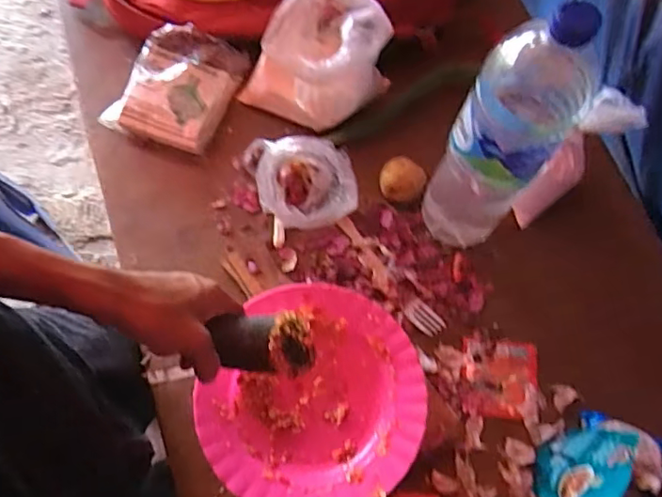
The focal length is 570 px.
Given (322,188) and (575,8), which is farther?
(322,188)

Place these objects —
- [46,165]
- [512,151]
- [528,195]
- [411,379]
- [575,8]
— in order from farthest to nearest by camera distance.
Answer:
[46,165] > [528,195] > [411,379] > [512,151] > [575,8]

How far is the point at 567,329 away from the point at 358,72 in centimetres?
37.4

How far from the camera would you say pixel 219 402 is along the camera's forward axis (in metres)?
0.549

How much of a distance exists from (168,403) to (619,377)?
492mm

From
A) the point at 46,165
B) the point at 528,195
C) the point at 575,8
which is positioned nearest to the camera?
the point at 575,8

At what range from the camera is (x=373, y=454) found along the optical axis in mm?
541

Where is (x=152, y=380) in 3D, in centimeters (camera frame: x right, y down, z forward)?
(-18.7, 13.8, 58.9)

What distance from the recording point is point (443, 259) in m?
0.650

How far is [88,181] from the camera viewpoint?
1.475 m

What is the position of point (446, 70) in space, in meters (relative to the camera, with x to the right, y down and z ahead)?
(0.146, -0.226, 0.725)

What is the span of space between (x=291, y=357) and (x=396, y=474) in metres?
0.169

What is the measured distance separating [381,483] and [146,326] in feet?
0.892

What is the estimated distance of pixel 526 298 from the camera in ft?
2.150

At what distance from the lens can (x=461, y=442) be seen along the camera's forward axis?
58.2cm

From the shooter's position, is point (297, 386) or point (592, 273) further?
point (592, 273)

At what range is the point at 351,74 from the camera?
63.1cm

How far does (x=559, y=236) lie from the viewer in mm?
686

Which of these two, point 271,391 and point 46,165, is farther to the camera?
point 46,165

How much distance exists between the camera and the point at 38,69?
1.585m

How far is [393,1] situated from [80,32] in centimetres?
41.4

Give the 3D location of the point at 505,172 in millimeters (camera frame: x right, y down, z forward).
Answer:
(149, -65, 489)

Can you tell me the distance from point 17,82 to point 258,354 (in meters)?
1.490
